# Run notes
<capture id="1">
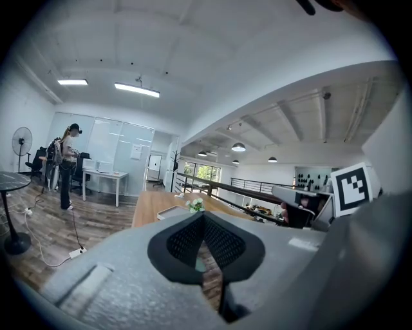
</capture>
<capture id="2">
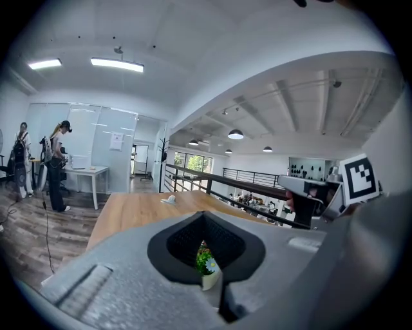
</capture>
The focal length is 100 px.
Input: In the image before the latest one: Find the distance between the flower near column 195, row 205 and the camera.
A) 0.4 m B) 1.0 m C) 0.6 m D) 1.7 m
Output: C
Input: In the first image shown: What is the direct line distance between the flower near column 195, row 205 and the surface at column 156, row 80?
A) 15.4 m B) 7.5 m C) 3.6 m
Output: C
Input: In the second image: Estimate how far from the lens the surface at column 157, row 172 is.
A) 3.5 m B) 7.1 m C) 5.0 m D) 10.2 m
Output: A
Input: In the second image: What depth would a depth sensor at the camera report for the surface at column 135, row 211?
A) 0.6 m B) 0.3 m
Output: A
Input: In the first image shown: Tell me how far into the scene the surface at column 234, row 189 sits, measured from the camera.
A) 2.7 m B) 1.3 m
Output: B
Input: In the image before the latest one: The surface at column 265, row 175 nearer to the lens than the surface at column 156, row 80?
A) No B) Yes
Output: A
